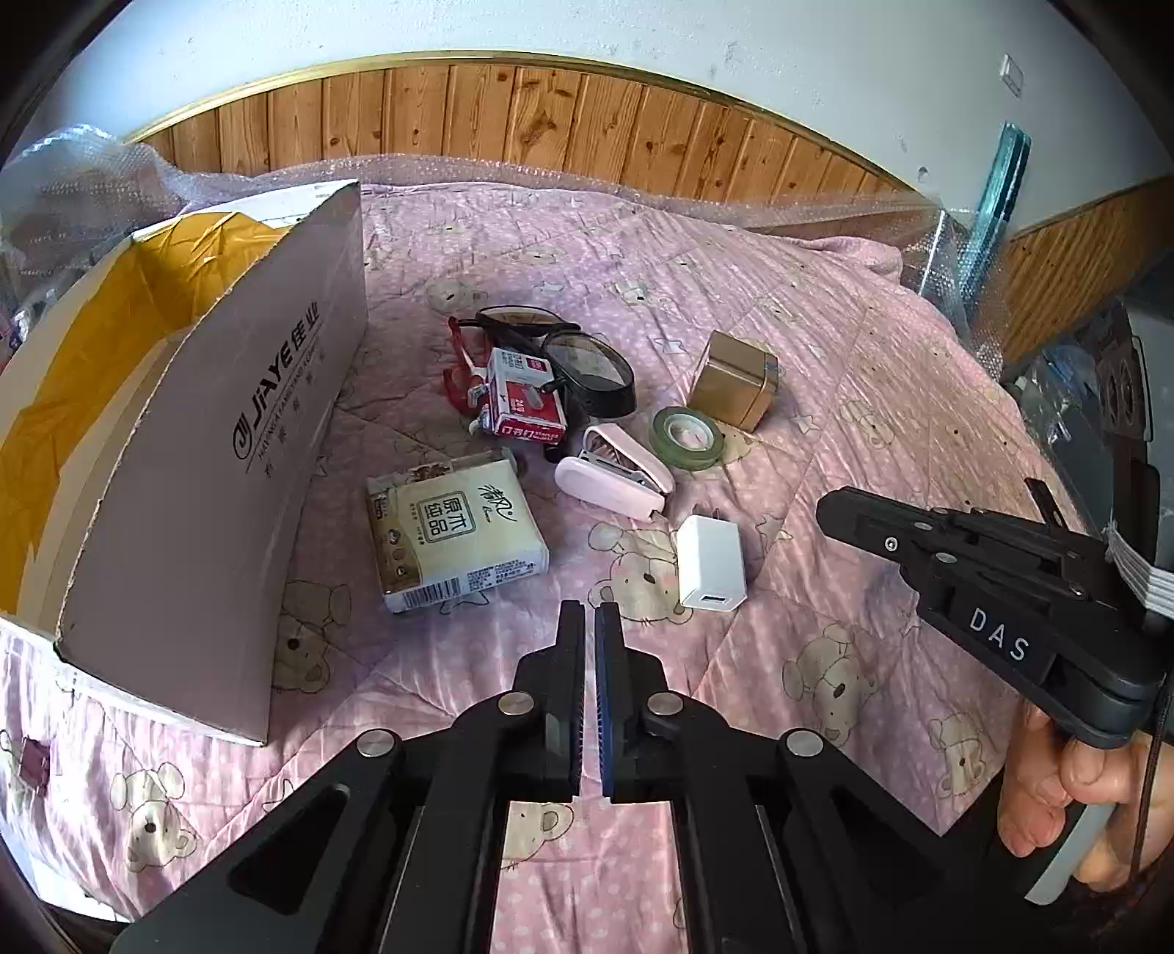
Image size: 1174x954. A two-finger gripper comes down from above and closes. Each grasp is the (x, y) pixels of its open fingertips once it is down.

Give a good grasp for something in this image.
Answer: [[657, 558], [755, 575]]

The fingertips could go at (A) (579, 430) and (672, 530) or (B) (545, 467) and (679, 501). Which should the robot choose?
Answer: B

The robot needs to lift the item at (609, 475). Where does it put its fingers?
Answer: [[581, 529], [650, 439]]

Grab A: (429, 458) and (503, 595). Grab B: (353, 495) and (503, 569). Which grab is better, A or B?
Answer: A

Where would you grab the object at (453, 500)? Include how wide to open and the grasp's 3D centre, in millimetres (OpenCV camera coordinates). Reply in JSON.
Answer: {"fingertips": [[361, 545], [533, 498]], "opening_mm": 90, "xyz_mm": [-68, 12, 213]}

